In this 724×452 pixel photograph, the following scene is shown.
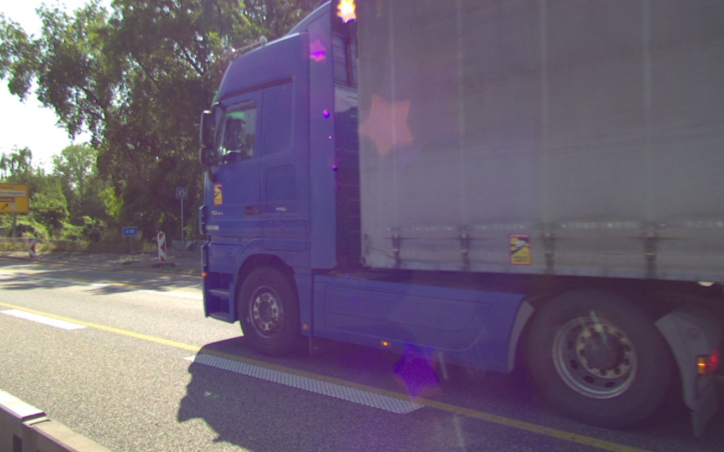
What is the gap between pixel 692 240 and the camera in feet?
12.1

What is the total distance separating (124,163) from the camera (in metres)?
35.5

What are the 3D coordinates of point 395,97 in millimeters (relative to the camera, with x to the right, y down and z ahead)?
(309, -1165, 5151)

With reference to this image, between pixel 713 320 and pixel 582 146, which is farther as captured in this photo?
pixel 582 146

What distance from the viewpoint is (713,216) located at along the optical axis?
360cm

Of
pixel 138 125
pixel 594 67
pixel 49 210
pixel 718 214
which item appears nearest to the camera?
pixel 718 214

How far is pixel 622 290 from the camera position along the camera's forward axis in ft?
14.2

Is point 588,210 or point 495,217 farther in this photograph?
point 495,217

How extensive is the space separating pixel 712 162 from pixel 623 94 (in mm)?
712

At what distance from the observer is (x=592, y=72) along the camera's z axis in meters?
4.04

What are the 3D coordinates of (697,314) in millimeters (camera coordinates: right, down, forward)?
(2199, 564, 3735)

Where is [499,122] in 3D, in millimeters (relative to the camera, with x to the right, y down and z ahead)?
(1089, -800, 4442)

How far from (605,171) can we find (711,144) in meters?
0.64

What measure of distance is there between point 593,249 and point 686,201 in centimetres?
66

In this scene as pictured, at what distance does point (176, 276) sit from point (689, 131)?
16289mm

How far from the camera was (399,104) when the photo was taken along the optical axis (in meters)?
5.14

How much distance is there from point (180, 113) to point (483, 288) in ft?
91.8

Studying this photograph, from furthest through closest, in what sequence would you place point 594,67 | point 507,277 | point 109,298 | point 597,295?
point 109,298
point 507,277
point 597,295
point 594,67

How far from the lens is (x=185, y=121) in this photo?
97.9 ft

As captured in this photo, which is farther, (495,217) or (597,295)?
(495,217)

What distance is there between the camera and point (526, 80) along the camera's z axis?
429 centimetres

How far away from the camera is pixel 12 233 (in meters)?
38.9

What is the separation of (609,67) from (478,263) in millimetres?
1748
